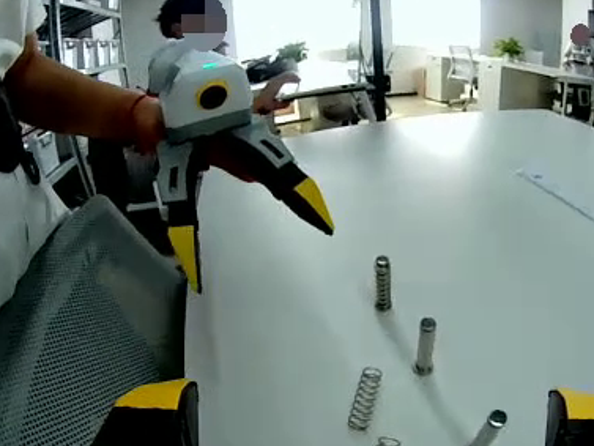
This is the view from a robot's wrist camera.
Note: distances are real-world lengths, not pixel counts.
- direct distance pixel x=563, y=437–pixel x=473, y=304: 251 mm
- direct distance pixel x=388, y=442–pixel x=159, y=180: 260 mm
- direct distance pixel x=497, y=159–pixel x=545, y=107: 3881 mm
